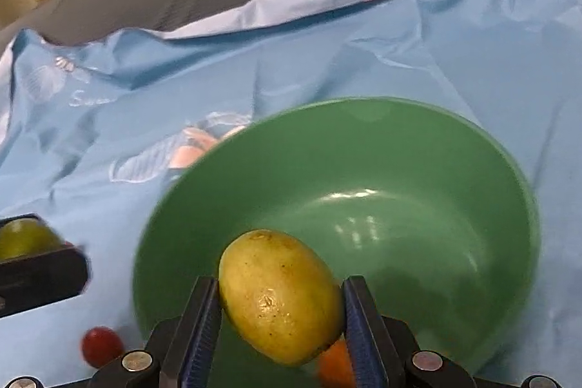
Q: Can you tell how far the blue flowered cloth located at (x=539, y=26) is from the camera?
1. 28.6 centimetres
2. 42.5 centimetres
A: 2.
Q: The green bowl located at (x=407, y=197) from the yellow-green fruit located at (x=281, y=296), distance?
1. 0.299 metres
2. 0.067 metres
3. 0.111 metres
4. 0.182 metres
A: 4.
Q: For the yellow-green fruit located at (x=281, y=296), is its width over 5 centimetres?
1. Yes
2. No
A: 2.
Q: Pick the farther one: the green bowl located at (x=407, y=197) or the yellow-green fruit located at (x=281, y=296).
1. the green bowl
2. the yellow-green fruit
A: 1.
